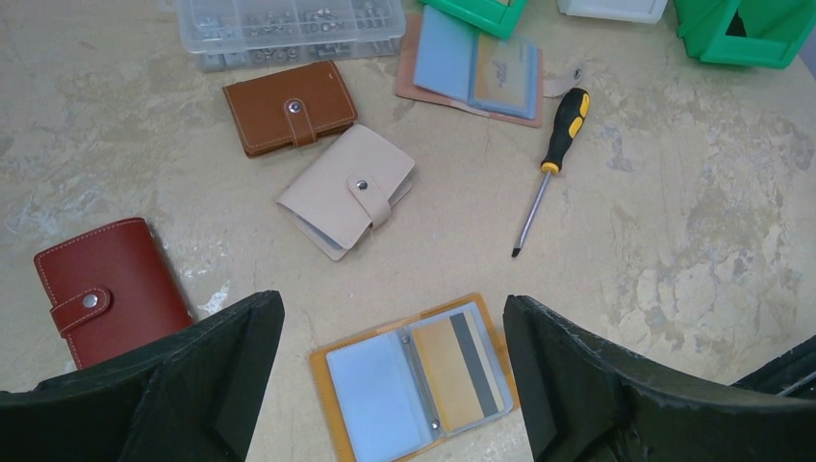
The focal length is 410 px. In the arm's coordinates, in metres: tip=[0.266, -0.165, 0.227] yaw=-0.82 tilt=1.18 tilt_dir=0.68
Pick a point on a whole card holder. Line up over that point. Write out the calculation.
Whole card holder: at (415, 380)
Spot straight below the gripper: (361, 343)
Gap right in the picture ≈ 0.046 m
Gap up in the picture ≈ -0.029 m
Picture right, in the arm's axes = (cos(yaw), sin(yaw)) = (cos(-0.82), sin(-0.82)) = (0.682, -0.731)
Picture up, in the arm's axes = (-sin(yaw), cos(yaw)) = (0.731, 0.682)
Move = gap right × picture right + gap up × picture up = 0.046 × (0.682, -0.731) + (-0.029) × (0.731, 0.682) = (0.010, -0.053) m
New position = tip + move = (0.266, -0.165) + (0.010, -0.053) = (0.276, -0.218) m
Length of the move = √(0.010² + (-0.053)²) = 0.054 m
Lined up already (within 0.02 m)? 0.054 ≥ 0.02, so no
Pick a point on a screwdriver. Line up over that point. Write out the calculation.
Screwdriver: at (571, 115)
Spot straight below the gripper: (361, 343)
Gap right in the picture ≈ 0.202 m
Gap up in the picture ≈ 0.228 m
Picture right, in the arm's axes = (cos(yaw), sin(yaw)) = (cos(-0.82), sin(-0.82)) = (0.682, -0.731)
Picture up, in the arm's axes = (-sin(yaw), cos(yaw)) = (0.731, 0.682)
Move = gap right × picture right + gap up × picture up = 0.202 × (0.682, -0.731) + 0.228 × (0.731, 0.682) = (0.304, 0.008) m
New position = tip + move = (0.266, -0.165) + (0.304, 0.008) = (0.570, -0.157) m
Length of the move = √(0.304² + 0.008²) = 0.304 m
Lined up already (within 0.02 m)? 0.304 ≥ 0.02, so no
